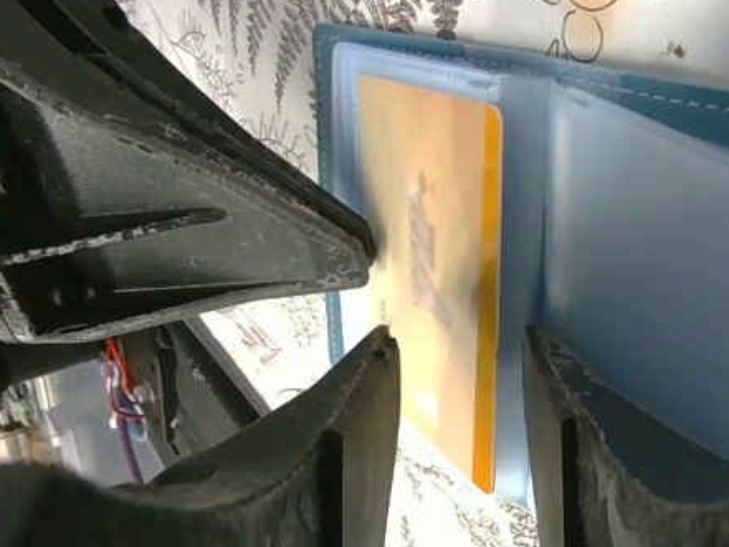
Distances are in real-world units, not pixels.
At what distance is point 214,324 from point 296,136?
5.26 inches

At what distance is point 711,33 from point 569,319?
2.18 inches

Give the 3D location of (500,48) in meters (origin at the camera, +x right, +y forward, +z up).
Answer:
(0.027, 0.139, 0.045)

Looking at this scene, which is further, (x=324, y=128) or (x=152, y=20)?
(x=152, y=20)

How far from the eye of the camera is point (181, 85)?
171 millimetres

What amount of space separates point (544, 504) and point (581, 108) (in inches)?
2.57

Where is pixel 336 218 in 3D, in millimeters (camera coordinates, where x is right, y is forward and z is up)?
(-6, 169, 13)

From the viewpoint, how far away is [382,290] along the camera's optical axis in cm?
17.7

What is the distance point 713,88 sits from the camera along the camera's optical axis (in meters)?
0.101

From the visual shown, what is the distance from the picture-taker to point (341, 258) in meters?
0.167

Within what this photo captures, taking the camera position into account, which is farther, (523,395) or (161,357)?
(161,357)

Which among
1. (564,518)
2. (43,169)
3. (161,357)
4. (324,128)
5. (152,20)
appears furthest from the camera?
(161,357)

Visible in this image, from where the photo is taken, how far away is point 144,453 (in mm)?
501

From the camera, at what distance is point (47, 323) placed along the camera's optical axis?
0.587 feet

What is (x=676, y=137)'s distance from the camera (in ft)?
0.340

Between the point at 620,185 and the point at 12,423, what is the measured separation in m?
1.403

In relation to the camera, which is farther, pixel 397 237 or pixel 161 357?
pixel 161 357

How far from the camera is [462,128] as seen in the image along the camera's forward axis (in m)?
0.136

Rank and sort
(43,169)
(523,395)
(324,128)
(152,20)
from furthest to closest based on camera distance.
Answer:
(152,20) → (324,128) → (43,169) → (523,395)

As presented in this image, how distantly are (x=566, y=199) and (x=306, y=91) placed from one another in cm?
10.6

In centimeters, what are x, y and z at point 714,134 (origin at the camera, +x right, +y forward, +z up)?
(5.3, 10.1, 2.1)

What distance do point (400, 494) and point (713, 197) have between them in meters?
0.154

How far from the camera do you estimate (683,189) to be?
0.104 meters
